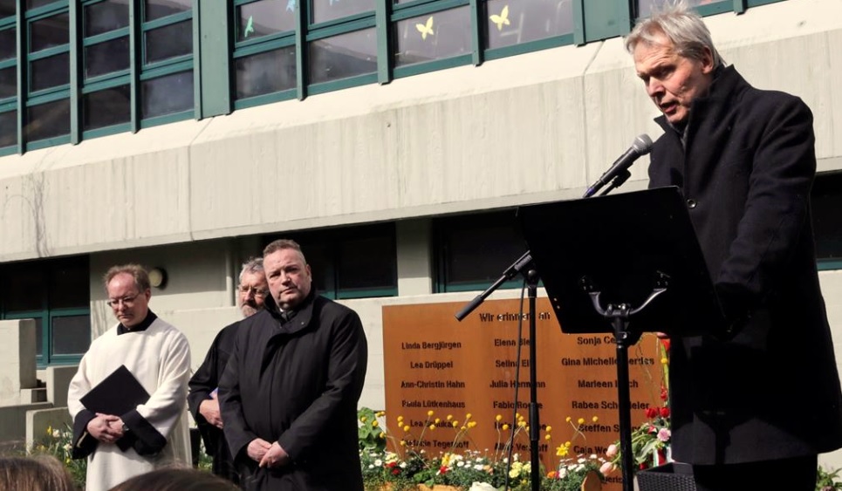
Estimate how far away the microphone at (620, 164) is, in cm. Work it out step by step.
Edge pixels: (646, 134), (587, 197)
Actual size across the view ≈ 28.7 cm
Size in the image = √((646 - 587)² + (197 - 134)²) = 86 px
Focal length ≈ 1120 px
Depth = focal length · actual size / size in the image = 1120 · 28.7 / 86 = 373.8 cm
